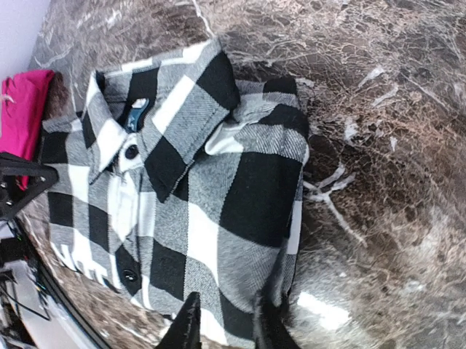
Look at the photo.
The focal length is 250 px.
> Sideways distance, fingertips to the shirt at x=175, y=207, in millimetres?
left by 33 millimetres
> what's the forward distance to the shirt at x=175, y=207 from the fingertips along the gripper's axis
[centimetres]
7 centimetres
